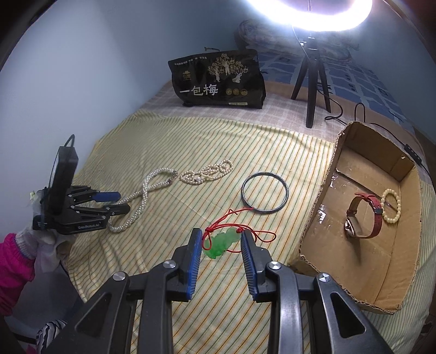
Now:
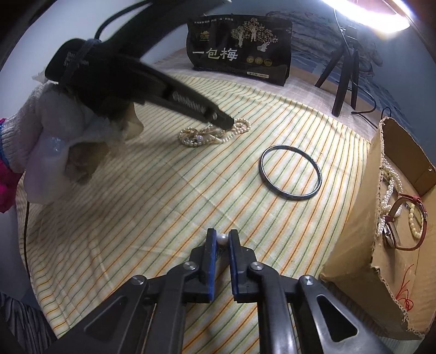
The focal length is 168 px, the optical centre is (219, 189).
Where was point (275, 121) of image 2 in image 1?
[253, 151]
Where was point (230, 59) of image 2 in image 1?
[212, 94]
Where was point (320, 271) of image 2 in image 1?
[288, 259]
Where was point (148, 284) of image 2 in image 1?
on the gripper
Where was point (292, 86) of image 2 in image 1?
[269, 106]
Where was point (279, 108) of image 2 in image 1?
[257, 137]
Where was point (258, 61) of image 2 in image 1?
[235, 93]
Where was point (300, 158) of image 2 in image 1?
[272, 180]
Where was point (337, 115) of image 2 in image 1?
[310, 126]
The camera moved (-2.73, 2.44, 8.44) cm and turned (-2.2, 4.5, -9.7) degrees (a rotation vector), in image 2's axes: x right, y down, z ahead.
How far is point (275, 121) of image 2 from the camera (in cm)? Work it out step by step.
Match in image 1: (253, 151)
Lens distortion: too large to triangulate
Estimated depth ≈ 20.7 cm
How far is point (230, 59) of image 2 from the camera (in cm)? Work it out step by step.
Match in image 1: (212, 94)
Lens distortion: too large to triangulate
Estimated depth ≈ 28.4 cm
